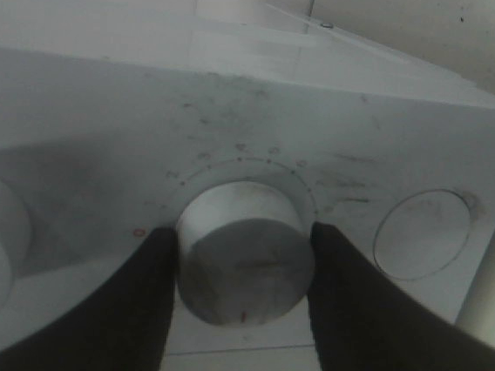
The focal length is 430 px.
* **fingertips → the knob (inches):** 0.4
